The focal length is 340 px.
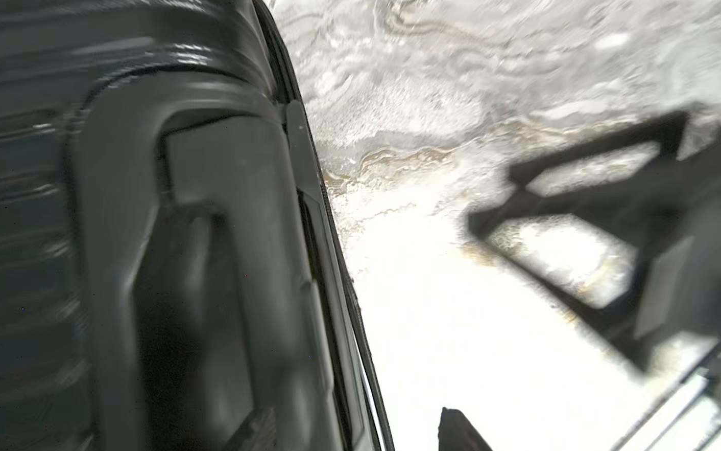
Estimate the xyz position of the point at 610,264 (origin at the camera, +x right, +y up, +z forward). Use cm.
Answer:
(22.5, -3.4, 30.6)

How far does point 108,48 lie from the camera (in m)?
0.12

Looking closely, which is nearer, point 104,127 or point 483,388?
point 104,127

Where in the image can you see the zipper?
(366, 351)

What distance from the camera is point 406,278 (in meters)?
0.31

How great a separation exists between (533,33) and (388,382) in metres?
0.33

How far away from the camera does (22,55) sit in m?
0.12

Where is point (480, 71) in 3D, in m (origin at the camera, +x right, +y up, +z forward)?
(0.111, 0.132, 0.323)

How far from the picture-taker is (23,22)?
12.3 cm

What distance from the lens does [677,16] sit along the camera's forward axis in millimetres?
324

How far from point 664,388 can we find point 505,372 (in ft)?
0.46

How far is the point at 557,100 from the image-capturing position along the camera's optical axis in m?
0.32

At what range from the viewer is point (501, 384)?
11.84 inches

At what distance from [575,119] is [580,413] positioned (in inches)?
9.76

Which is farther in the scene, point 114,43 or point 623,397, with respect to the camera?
point 623,397

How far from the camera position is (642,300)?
0.13m

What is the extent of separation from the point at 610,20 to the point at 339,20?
25.2 centimetres
